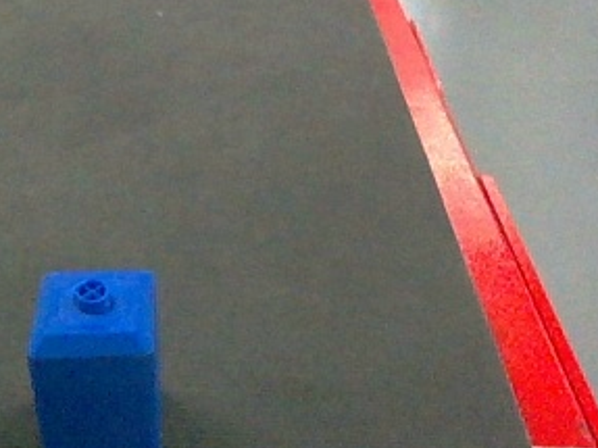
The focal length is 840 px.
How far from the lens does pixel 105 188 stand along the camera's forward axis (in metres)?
0.505

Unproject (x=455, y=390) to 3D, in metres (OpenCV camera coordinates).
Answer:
(0.069, 0.074, 0.387)

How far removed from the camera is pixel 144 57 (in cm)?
67.4

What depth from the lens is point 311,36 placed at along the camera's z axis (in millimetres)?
731

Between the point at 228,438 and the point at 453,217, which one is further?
the point at 453,217

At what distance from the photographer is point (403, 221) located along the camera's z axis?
1.631 ft

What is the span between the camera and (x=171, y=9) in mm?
767

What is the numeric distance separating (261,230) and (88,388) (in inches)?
7.62

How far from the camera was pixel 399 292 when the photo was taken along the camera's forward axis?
0.442m

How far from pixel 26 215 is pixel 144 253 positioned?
79 mm

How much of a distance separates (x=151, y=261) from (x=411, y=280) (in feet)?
0.458

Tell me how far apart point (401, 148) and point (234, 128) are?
0.116 m

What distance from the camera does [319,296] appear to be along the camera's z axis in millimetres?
434

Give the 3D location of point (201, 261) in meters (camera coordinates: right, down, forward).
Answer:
(-0.054, 0.020, 0.452)

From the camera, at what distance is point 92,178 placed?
1.684 feet

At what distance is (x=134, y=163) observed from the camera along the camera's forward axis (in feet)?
1.745

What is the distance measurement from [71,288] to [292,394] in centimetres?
11.6

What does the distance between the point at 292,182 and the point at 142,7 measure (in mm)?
334

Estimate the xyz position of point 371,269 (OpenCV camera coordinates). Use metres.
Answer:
(0.038, 0.024, 0.456)
